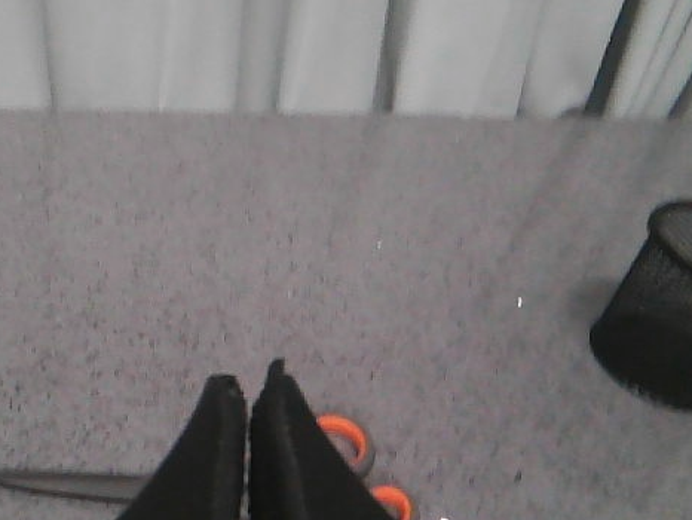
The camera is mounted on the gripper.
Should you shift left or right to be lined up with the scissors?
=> Right!
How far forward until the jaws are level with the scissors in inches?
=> That'd be 8.6 in.
